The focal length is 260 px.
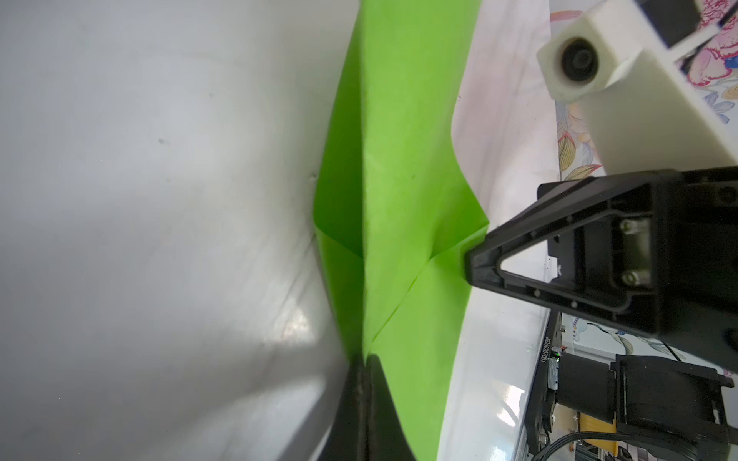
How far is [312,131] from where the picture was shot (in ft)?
0.26

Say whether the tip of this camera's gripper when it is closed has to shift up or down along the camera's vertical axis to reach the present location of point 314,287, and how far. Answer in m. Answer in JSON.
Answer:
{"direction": "up", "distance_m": 0.032}

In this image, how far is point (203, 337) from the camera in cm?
6.1

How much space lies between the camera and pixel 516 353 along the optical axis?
0.26m

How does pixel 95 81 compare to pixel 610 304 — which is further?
pixel 610 304

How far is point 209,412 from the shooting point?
0.205 feet

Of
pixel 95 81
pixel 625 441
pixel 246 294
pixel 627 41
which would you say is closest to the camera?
pixel 95 81

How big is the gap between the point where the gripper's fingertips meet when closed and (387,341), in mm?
17

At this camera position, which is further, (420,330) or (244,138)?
(420,330)

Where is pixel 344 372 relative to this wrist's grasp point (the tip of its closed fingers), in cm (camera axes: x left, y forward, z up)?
(0.7, 0.0, 0.0)

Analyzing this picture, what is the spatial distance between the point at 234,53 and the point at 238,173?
1.06 inches

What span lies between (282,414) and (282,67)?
0.09m

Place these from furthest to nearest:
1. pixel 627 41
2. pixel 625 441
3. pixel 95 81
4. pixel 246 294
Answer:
pixel 625 441, pixel 627 41, pixel 246 294, pixel 95 81

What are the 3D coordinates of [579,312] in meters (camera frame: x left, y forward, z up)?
(-0.097, 0.116, -0.037)

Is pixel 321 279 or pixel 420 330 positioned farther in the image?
pixel 420 330

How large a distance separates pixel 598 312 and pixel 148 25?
0.585 feet

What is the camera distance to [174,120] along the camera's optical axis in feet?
0.18

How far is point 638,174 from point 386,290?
117 mm

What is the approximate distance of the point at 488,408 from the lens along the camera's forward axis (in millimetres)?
204

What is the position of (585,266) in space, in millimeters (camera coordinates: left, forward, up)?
(-111, 130, -20)

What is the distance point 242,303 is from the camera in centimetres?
6.7

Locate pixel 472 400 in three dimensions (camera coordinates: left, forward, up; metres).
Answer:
(-0.075, 0.180, -0.115)

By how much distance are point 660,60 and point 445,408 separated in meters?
0.18

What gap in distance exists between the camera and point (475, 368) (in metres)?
0.18

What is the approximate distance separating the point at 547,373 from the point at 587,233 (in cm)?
30.3

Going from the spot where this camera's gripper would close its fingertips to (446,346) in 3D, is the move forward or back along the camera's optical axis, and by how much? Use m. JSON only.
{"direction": "forward", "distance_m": 0.046}

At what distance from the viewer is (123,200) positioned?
0.05 meters
